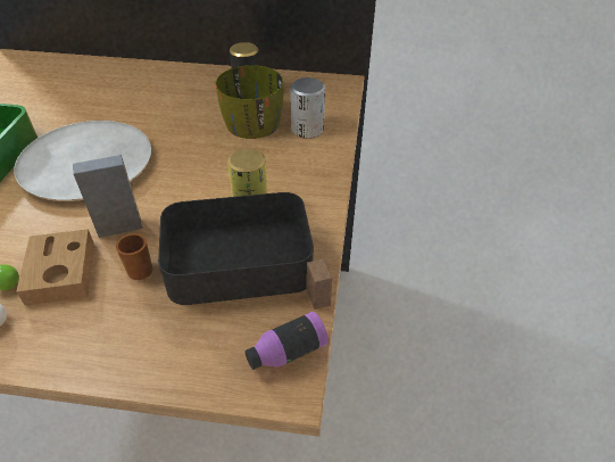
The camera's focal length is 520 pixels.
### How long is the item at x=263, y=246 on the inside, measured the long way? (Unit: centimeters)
24.0 cm.

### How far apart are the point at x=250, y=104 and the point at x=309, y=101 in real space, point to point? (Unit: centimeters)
12.3 cm.

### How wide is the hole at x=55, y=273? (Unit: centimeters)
4.0 cm.

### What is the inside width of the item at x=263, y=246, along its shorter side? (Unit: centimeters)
16.8 cm.

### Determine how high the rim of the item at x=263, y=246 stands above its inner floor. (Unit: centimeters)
7.1 cm.

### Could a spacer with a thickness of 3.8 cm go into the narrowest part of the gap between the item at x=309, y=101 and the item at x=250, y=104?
No.

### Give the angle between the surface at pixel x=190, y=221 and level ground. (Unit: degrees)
90°.

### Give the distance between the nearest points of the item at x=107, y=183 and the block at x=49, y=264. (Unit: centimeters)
1.3 cm.

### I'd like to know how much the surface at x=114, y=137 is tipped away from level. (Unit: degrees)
9°.

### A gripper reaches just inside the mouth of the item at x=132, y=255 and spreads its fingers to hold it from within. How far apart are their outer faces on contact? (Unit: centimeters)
4.1 cm.

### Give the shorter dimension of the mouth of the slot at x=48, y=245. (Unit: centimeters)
1.4 cm.

